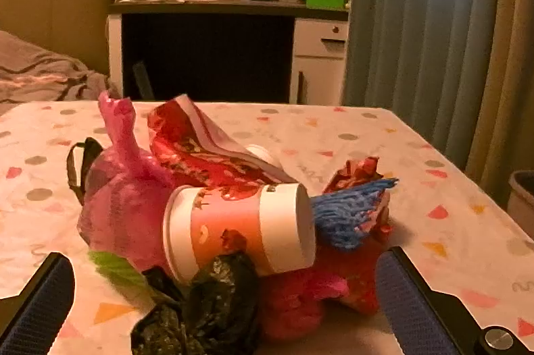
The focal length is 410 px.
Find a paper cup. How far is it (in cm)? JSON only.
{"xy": [240, 227], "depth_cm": 23.5}
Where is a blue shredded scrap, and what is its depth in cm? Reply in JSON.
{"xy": [347, 214], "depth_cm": 26.5}
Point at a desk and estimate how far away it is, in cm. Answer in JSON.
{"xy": [224, 41], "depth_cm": 164.9}
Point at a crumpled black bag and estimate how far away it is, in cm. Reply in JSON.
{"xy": [196, 342], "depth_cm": 21.1}
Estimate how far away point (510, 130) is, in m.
0.570
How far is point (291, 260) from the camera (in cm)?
23.0
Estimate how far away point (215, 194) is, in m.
0.256
